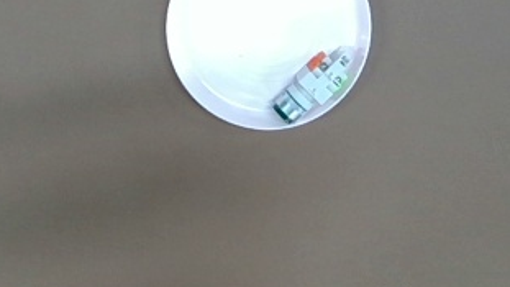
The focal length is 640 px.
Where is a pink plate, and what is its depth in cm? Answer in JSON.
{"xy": [253, 15], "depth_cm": 58.6}
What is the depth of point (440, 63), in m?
0.594
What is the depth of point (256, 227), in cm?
62.5
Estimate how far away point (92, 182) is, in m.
0.621
